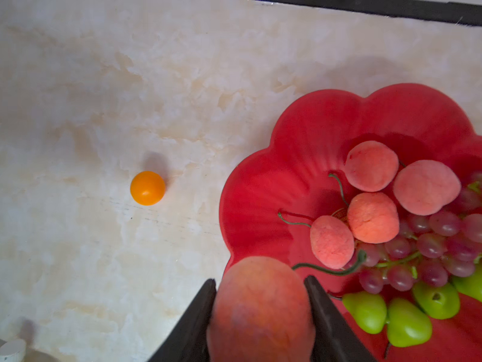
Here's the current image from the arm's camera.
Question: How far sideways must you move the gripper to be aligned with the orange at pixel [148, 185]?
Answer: Left: 10.8 cm.

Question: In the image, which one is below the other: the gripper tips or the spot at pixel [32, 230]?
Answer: The gripper tips.

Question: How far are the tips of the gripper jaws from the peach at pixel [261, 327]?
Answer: 2.9 cm.

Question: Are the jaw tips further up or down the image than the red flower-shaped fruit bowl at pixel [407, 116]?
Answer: Down.

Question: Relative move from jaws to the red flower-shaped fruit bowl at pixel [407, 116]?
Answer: Right: 12.8 cm, up: 4.9 cm, forward: 11.2 cm.

